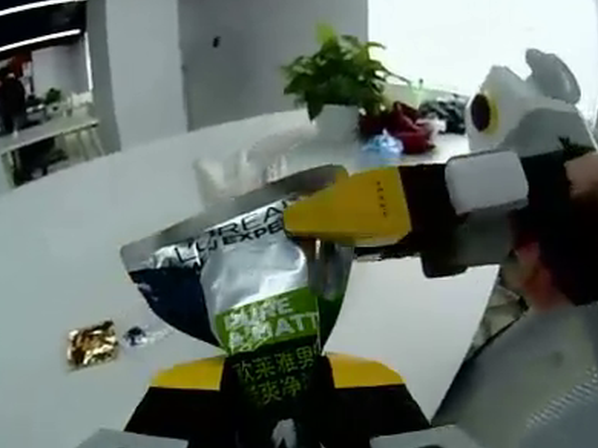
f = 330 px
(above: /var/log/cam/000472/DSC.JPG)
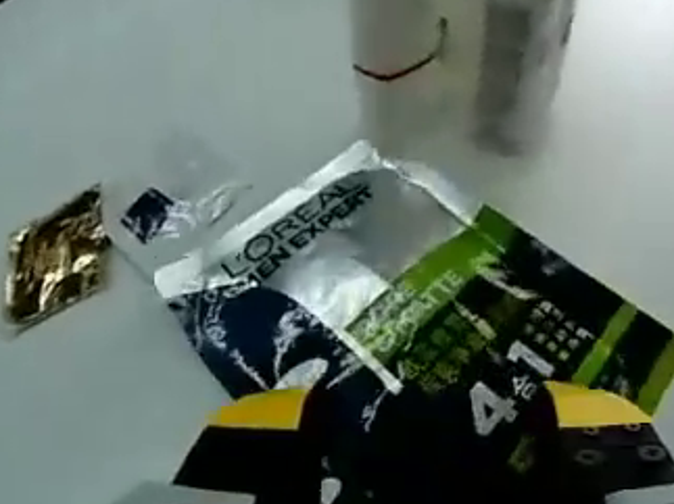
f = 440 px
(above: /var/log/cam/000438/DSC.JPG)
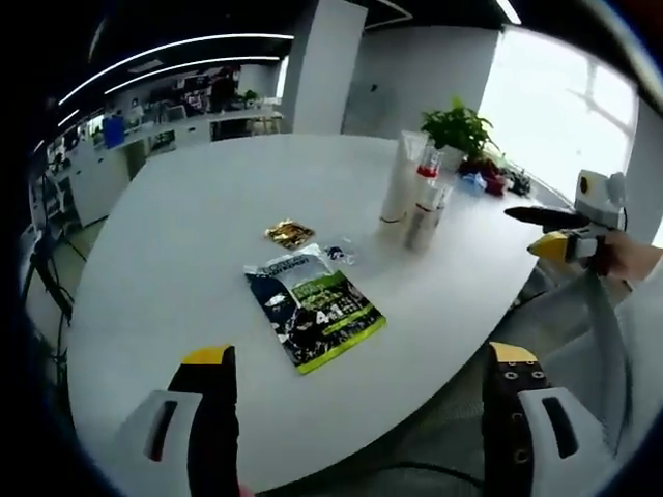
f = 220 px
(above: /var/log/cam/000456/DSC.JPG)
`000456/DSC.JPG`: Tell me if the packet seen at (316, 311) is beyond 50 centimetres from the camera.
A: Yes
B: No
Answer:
B: No
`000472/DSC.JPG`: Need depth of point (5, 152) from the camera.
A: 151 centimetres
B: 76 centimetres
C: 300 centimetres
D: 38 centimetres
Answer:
A: 151 centimetres
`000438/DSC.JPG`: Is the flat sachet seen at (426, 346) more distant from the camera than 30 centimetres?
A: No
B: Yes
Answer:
A: No
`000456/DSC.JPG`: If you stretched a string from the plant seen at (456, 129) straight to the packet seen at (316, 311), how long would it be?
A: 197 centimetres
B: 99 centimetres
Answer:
B: 99 centimetres
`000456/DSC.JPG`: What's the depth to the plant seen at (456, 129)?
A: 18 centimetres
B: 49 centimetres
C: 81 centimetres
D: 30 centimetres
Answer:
C: 81 centimetres
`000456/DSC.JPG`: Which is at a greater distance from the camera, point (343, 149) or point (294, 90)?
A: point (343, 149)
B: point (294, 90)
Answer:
B: point (294, 90)
